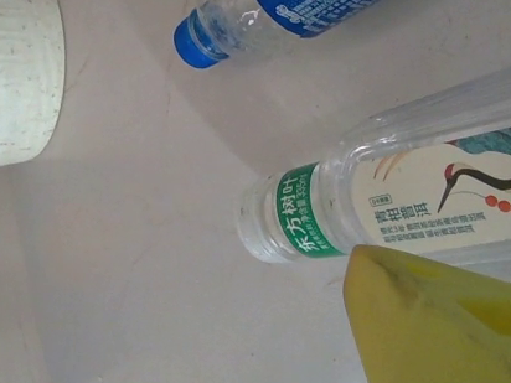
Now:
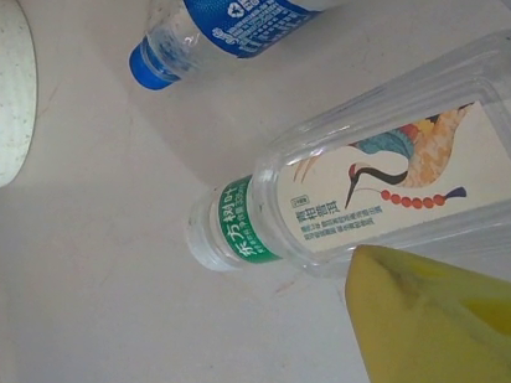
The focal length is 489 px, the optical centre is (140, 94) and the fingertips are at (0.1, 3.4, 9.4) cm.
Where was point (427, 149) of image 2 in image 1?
out of view
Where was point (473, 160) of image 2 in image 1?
out of view
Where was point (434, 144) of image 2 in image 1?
out of view
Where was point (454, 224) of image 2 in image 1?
out of view
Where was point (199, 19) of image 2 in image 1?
out of view
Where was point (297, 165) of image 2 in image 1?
[378, 161]
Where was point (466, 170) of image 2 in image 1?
out of view
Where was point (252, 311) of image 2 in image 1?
[300, 302]
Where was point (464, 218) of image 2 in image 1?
out of view
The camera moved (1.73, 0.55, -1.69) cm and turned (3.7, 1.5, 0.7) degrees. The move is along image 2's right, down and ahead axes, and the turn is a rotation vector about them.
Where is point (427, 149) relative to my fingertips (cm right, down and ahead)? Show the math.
In image 1: out of view, so can't triangulate
Estimated depth ≈ 13.9 cm
Right of the camera = (x − centre x) × depth / focal length = (427 − 140) × 13.9 / 489 = 8.2 cm
Down from the camera = (y − centre y) × depth / focal length = (149 − 94) × 13.9 / 489 = 1.6 cm
From the fingertips = (right, down, depth) − fingertips = (8.2, 1.6, 13.9) − (0.1, 3.4, 9.4) = (8.1, -1.8, 4.5) cm
If I closed now, would that point be between the fingertips? no
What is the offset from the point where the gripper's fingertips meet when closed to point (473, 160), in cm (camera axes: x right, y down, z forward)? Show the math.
In image 1: out of view, so can't triangulate
Estimated depth ≈ 13.0 cm
Right of the camera ≈ 9.0 cm
Down from the camera ≈ 1.8 cm
From the fingertips = (right, down, depth) − fingertips = (9.0, 1.8, 13.0) − (0.1, 3.4, 9.4) = (8.9, -1.6, 3.6) cm
If I closed now, would that point be between the fingertips? no
